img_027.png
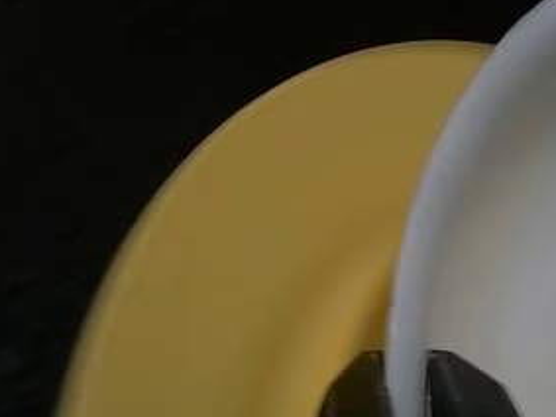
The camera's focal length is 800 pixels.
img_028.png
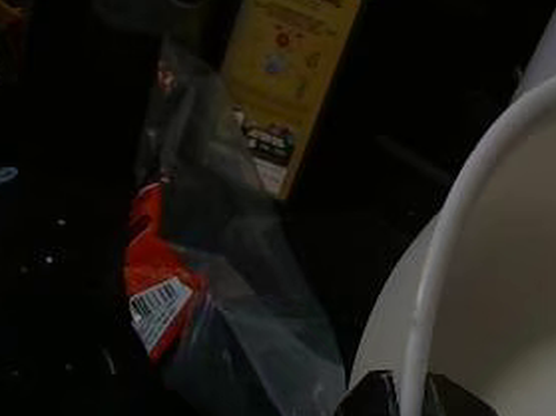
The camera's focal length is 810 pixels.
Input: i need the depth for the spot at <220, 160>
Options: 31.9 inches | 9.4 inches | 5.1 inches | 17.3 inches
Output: 17.3 inches
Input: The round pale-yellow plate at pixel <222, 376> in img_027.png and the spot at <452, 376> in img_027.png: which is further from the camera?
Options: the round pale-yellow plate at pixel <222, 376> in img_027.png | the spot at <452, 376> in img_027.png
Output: the round pale-yellow plate at pixel <222, 376> in img_027.png
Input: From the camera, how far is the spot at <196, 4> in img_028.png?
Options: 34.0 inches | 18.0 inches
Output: 18.0 inches
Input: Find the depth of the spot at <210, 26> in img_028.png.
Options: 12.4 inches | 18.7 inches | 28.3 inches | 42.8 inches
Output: 18.7 inches
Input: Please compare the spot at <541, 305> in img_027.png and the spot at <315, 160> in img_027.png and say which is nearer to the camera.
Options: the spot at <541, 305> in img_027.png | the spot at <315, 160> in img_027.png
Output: the spot at <541, 305> in img_027.png
